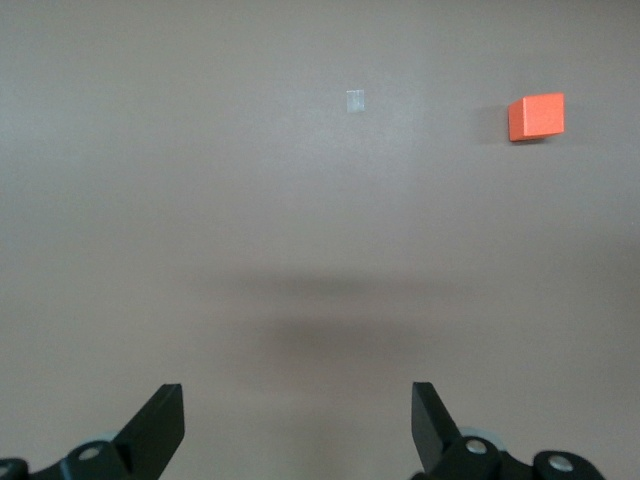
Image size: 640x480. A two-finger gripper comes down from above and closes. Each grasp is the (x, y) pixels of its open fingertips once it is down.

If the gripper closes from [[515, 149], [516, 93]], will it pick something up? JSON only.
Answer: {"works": true}

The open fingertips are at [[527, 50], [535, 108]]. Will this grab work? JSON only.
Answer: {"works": false, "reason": "finger_hits_object"}

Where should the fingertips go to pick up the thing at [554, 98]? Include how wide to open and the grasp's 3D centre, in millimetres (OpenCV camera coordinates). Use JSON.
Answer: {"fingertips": [[527, 91], [533, 148]], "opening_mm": 76, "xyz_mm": [278, -166, 516]}

